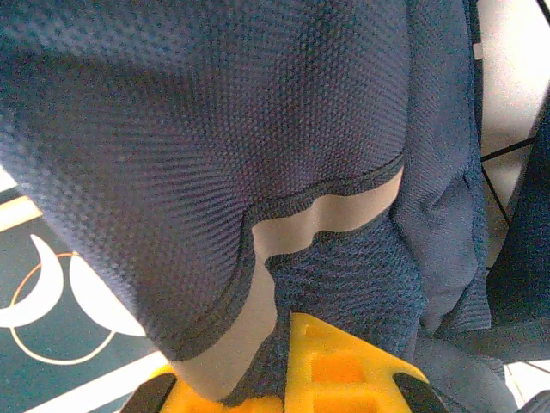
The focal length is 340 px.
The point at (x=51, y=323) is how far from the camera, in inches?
About 23.0 in.
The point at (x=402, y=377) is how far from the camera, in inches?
About 2.4 in.
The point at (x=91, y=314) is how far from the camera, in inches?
About 23.3 in.
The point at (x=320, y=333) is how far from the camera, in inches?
About 3.1 in.
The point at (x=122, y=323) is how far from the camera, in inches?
About 23.4 in.
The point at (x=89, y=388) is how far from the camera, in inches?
About 22.5 in.
